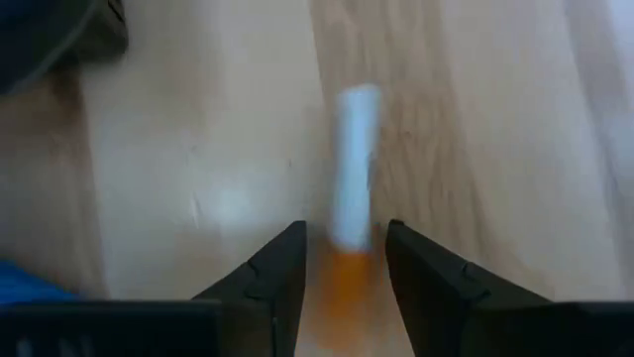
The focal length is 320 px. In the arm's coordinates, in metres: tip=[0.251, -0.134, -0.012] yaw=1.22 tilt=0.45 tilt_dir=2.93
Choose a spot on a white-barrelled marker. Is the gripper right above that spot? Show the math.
White-barrelled marker: pixel (354, 163)
Spot straight below the gripper: (348, 237)
Offset right in the picture ≈ 0.001 m
Offset up in the picture ≈ 0.025 m
Picture right, in the arm's axes = (cos(yaw), sin(yaw)) = (cos(1.22), sin(1.22)) = (0.344, 0.939)
Picture up, in the arm's axes = (-sin(yaw), cos(yaw)) = (-0.939, 0.344)
Move = offset right · picture right + offset up · picture up = 0.001 · (0.344, 0.939) + 0.025 · (-0.939, 0.344) = (-0.023, 0.010) m
New position = tip + move = (0.251, -0.134) + (-0.023, 0.010) = (0.228, -0.124) m
Length of the move = √((-0.023)² + 0.010²) = 0.025 m
Lined up (within 0.02 m)? 0.025 ≥ 0.02, so no
